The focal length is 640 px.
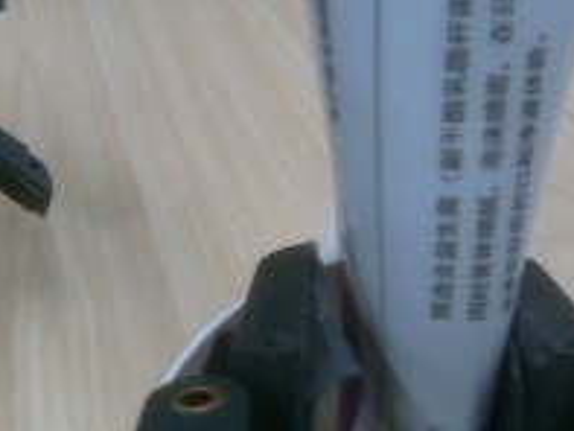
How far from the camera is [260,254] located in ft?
0.799

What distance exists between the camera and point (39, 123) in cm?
32.1

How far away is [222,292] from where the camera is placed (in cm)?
23.4

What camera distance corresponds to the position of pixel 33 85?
1.131 feet

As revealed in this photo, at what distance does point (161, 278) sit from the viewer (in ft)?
0.798

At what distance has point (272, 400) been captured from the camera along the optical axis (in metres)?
0.070

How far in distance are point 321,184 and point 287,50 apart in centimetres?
10.2

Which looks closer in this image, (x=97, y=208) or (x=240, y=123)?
(x=97, y=208)

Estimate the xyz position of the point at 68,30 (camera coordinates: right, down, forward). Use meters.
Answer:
(-0.124, -0.105, 0.378)

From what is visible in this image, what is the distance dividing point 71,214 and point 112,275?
0.140 ft

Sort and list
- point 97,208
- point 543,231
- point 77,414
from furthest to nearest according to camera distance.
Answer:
1. point 97,208
2. point 543,231
3. point 77,414

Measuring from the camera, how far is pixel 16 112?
33.0cm

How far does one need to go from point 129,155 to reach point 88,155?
0.020 meters

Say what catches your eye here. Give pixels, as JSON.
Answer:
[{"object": "white tube", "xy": [447, 152]}]

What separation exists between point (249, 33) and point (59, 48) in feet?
0.350

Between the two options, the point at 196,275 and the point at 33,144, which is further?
the point at 33,144

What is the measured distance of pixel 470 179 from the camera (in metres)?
0.063

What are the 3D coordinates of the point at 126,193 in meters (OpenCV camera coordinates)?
(-0.068, -0.009, 0.278)
